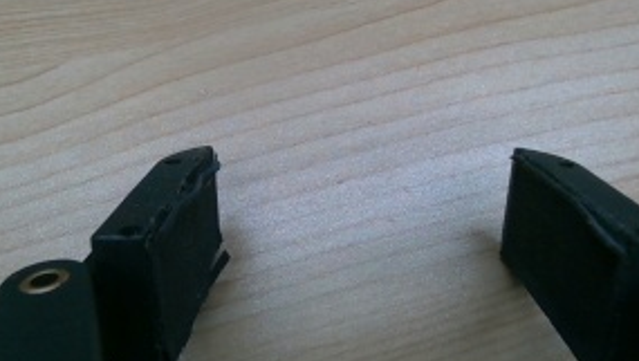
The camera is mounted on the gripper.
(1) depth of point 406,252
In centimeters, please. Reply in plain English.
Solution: Looking through the camera, point 406,252 is about 14.4 cm away.
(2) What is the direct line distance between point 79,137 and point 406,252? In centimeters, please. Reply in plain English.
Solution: The distance separating point 79,137 and point 406,252 is roughly 10.5 cm.
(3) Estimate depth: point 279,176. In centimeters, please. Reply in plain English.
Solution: From where the picture was taken, point 279,176 is about 15.1 cm away.
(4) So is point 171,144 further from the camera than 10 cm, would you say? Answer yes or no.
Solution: Yes.
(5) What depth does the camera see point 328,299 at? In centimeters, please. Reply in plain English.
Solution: In camera coordinates, point 328,299 has a depth of 13.7 cm.
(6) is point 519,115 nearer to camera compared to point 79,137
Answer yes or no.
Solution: No.
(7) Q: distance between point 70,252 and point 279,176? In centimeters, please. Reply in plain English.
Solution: The actual distance between point 70,252 and point 279,176 is close to 6.3 cm.
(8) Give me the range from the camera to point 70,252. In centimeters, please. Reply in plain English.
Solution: The distance from the camera to point 70,252 comes out to 13.7 cm.
